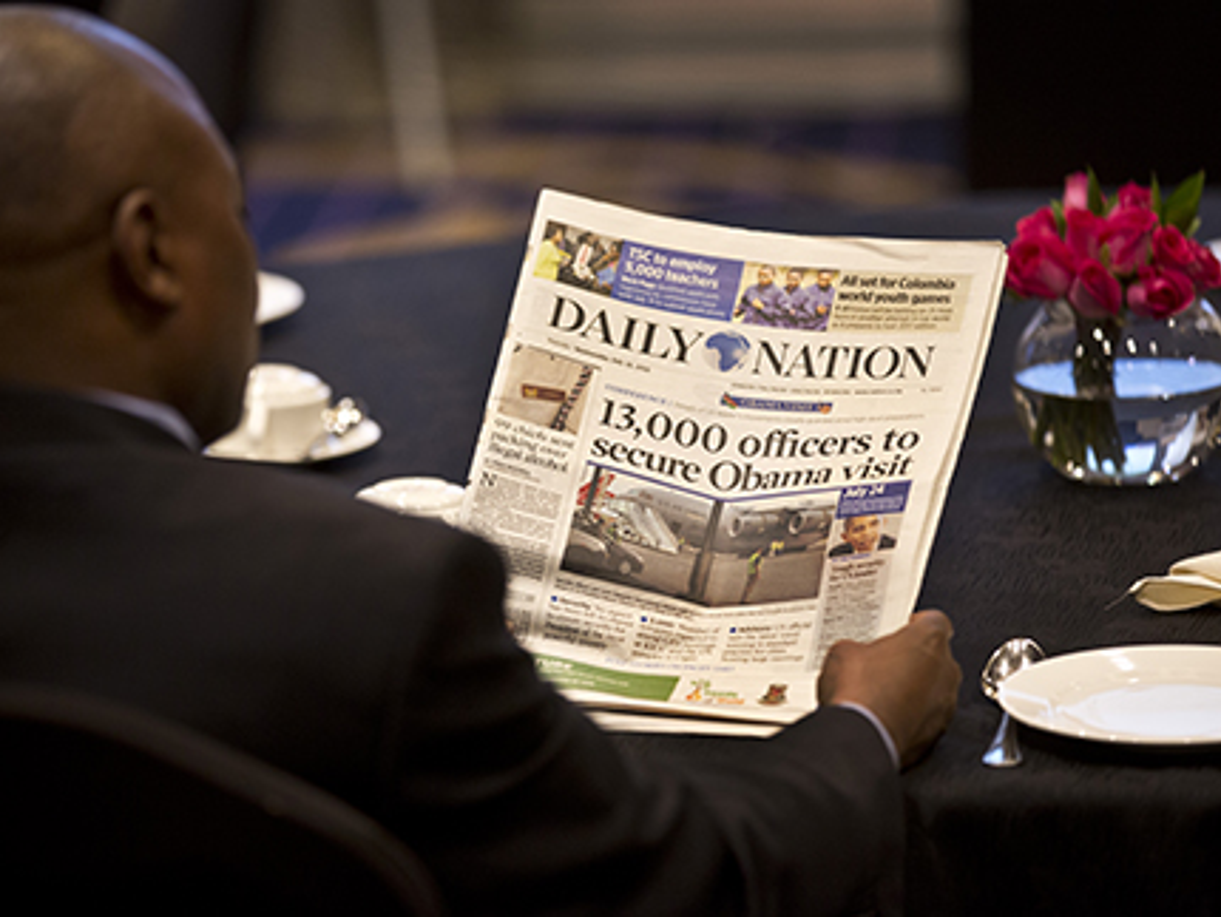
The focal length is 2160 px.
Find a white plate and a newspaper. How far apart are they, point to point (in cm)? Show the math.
White plate: at (319, 452), depth ~ 160.8 cm
Newspaper: at (722, 452), depth ~ 132.7 cm
Offset across the image ~ 27.5 cm
Depth offset = 160.8 - 132.7 = 28.1 cm
Distance = sqrt(offset across the image**2 + depth offset**2) = sqrt(27.5**2 + 28.1**2) = 39.3 cm
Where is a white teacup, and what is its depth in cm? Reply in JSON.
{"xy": [418, 498], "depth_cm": 142.8}
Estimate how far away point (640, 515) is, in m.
1.319
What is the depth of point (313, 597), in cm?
95.7
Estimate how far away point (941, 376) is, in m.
1.330
